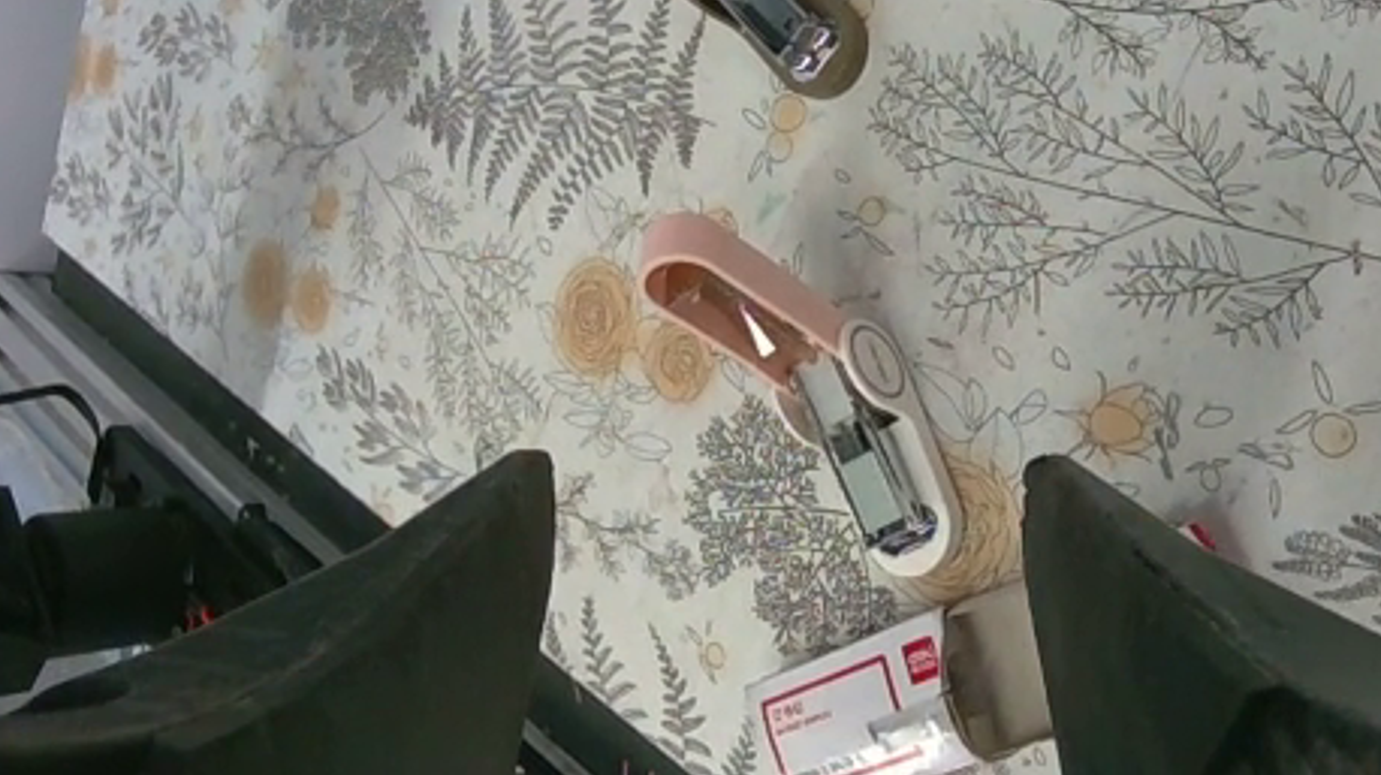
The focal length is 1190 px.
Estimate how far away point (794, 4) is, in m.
0.323
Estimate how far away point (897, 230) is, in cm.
32.1
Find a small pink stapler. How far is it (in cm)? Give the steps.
Position in the image: (836, 369)
Endpoints: (681, 216), (957, 535)
Size in pixels = sqrt((957 - 681)^2 + (535 - 216)^2) = 422 px
Real size ≈ 10.6 cm
Distance = focal length * real size / size in pixels = 1190 * 10.6 / 422 = 29.9 cm
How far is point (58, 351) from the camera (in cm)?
65.7
